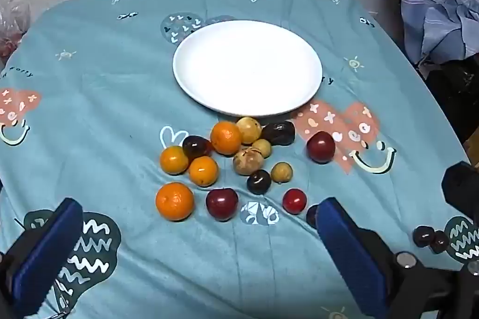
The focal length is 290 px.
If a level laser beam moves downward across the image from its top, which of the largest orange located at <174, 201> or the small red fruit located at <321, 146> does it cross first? the small red fruit
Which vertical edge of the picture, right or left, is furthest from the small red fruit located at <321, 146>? left
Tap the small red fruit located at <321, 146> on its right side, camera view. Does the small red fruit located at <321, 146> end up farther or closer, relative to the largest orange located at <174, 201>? closer
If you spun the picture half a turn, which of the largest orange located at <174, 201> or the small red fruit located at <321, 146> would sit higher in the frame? the largest orange
